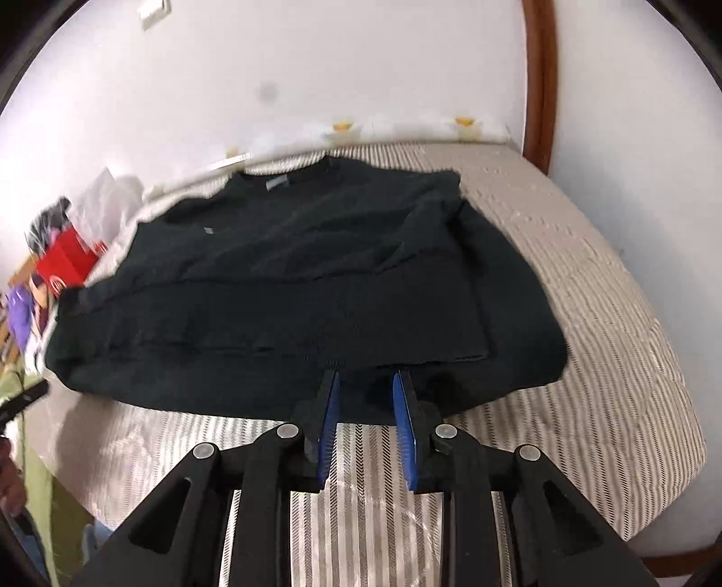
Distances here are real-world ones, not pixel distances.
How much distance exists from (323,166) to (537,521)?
438mm

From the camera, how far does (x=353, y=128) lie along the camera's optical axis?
18.27 inches

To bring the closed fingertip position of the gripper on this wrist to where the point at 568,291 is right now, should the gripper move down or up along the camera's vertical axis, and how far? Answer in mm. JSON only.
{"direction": "up", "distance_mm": 52}

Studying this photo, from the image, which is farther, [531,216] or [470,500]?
[531,216]

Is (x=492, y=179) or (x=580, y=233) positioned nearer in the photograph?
(x=580, y=233)

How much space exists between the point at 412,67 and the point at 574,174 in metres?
0.390

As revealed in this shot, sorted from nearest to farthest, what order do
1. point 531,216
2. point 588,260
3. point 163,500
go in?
point 163,500 < point 588,260 < point 531,216

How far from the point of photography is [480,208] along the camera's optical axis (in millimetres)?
310

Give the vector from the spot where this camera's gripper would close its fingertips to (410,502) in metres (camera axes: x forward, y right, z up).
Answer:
(0.007, 0.026, -0.078)

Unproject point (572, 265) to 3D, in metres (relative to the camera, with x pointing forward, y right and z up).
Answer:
(0.236, 0.218, 0.044)

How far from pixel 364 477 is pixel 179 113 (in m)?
0.732

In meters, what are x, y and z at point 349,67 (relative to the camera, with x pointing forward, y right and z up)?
(0.394, -0.030, 0.463)

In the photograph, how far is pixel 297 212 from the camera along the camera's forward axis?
31.4cm

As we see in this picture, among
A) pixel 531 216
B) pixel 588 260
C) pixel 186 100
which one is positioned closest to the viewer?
pixel 588 260

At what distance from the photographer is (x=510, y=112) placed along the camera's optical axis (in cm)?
44.1

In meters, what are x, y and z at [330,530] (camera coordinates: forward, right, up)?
(0.129, -0.021, -0.133)

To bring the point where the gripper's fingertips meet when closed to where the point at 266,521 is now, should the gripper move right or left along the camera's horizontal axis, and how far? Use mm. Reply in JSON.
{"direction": "left", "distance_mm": 23}

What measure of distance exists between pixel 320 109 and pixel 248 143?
172mm

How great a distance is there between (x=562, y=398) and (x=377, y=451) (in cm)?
13.7

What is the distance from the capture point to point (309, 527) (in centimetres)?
13.1

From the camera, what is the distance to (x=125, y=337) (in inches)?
7.35

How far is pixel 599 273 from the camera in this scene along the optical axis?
0.224 m

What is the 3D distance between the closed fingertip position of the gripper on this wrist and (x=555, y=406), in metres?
0.140

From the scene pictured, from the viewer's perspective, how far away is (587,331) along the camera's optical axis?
7.39 inches

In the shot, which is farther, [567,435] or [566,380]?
[566,380]

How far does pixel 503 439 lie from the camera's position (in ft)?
0.500

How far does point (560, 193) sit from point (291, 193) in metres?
0.399
